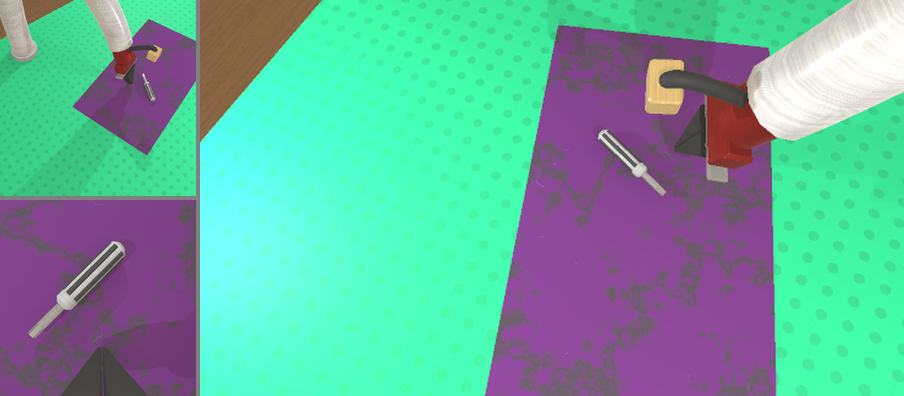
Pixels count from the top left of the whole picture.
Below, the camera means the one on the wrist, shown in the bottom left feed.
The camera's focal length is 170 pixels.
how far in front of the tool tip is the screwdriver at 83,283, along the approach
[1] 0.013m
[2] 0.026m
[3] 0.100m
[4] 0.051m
[1]
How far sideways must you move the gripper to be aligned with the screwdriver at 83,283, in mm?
Left 13mm.
